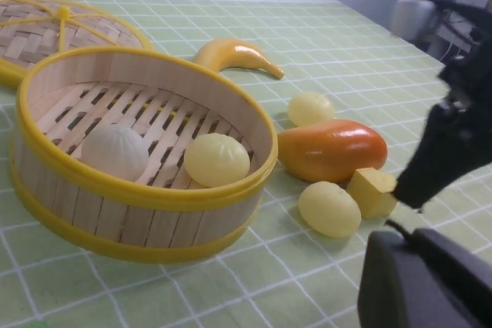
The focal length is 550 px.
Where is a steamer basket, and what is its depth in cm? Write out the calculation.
Location: (157, 219)
Edge pixels: (14, 129), (265, 181)
Size in pixels = sqrt((265 - 14)^2 + (181 - 129)^2) = 256 px
Real size ≈ 19.4 cm
Distance = focal length * real size / size in pixels = 550 * 19.4 / 256 = 41.7 cm
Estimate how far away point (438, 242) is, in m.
0.108
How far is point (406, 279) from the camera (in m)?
0.096
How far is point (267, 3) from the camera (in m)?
1.008
